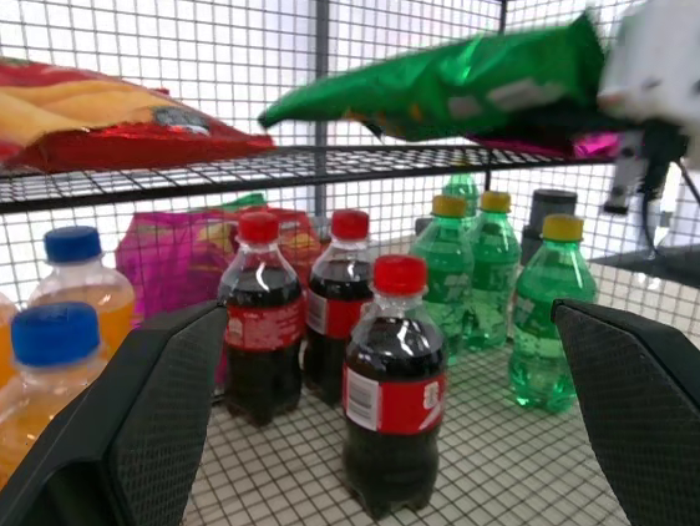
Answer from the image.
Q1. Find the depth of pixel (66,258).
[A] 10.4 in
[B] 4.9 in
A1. [A]

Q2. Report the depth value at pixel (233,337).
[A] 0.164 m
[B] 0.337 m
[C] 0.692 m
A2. [B]

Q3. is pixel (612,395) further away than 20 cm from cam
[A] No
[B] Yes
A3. [A]

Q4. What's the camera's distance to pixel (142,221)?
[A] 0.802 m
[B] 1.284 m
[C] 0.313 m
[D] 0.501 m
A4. [D]

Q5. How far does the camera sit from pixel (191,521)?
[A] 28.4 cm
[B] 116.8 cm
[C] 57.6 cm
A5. [A]

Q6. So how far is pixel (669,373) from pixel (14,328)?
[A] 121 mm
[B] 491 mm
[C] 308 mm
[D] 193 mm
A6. [D]

